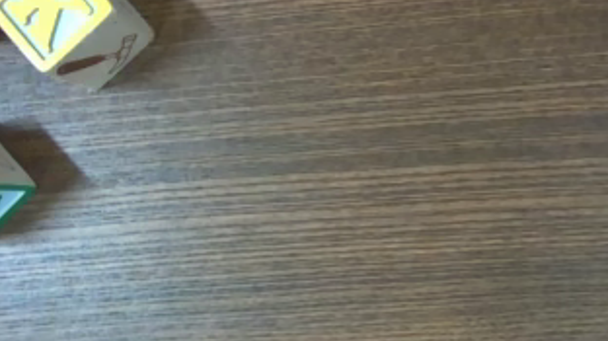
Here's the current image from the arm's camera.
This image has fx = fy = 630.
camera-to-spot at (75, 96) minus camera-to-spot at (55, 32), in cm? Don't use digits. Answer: Three centimetres.
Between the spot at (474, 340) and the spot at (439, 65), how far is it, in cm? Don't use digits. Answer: Nine centimetres.
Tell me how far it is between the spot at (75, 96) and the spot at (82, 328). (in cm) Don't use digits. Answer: Eight centimetres.
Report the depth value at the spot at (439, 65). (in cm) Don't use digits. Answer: Twenty-one centimetres.
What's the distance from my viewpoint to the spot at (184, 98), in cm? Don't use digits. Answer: Twenty-three centimetres.
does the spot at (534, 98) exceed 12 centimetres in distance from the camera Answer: Yes.
